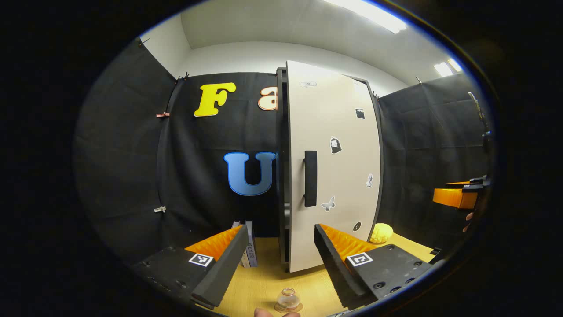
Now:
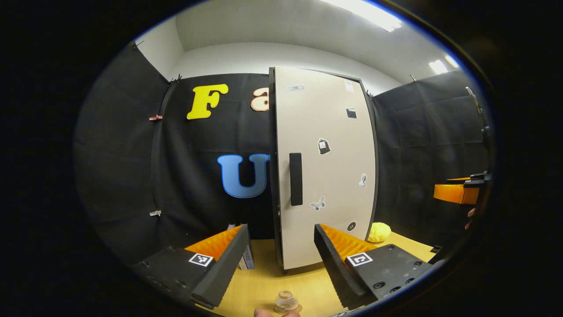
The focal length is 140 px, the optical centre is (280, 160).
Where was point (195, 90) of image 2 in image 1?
[203, 88]
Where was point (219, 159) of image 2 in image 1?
[225, 157]
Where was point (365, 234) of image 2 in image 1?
[368, 235]
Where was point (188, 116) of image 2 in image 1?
[195, 113]
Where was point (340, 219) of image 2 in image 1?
[347, 219]
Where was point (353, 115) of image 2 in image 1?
[362, 115]
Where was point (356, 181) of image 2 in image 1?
[363, 181]
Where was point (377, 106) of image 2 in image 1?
[382, 107]
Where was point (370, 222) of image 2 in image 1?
[373, 223]
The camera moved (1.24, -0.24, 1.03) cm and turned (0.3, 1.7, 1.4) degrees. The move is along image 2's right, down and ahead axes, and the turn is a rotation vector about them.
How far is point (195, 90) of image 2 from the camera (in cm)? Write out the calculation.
In image 1: (203, 88)
Lens distortion: too large to triangulate
Estimated depth ≈ 78.9 cm
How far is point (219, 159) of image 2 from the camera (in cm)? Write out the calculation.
In image 1: (225, 157)
Lens distortion: small
Without the rotation = (225, 157) rotated by (-0.3, -1.7, -1.4) degrees = (220, 159)
Disparity in x = 220 - 219 = 1 px, too small to triangulate
Estimated depth ≈ 79.7 cm
